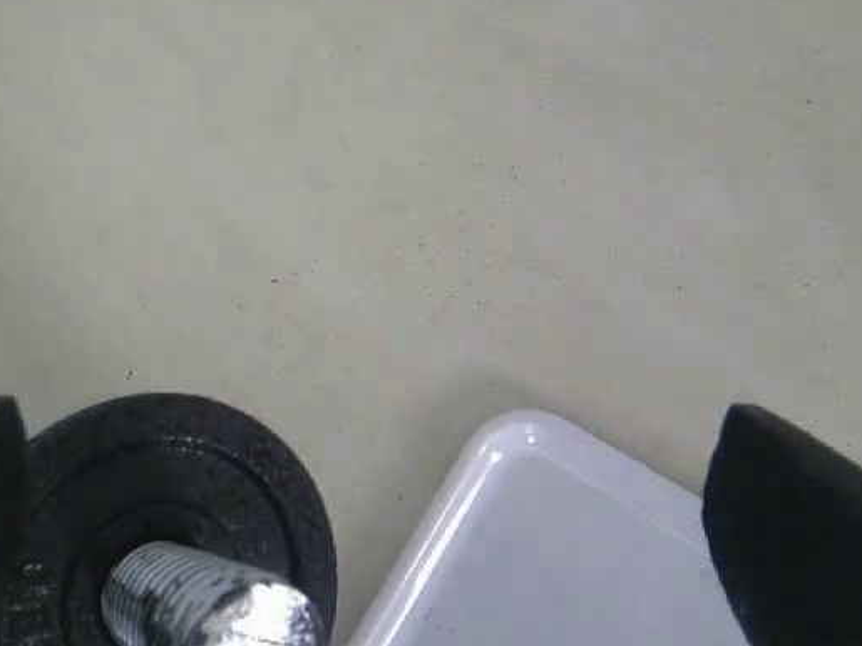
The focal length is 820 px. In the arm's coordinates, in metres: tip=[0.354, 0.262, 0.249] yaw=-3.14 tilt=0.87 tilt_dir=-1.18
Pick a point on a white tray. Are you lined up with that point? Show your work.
White tray: pixel (554, 558)
Going straight down, the gripper lands at: (612, 563)
Gap right in the image ≈ -0.023 m
Gap up in the image ≈ 0.002 m
Image right, in the arm's axes = (cos(yaw), sin(yaw)) = (cos(-3.14), sin(-3.14)) = (-1.000, -0.002)
Image up, in the arm's axes = (-sin(yaw), cos(yaw)) = (0.002, -1.000)
Move = gap right × image right + gap up × image up = -0.023 × (-1.000, -0.002) + 0.002 × (0.002, -1.000) = (0.023, -0.002) m
Goal = tip + move = (0.354, 0.262) + (0.023, -0.002) = (0.377, 0.260) m
Distance to move = √(0.023² + (-0.002)²) = 0.023 m
Lined up (within 0.02 m)? 0.023 ≥ 0.02, so no
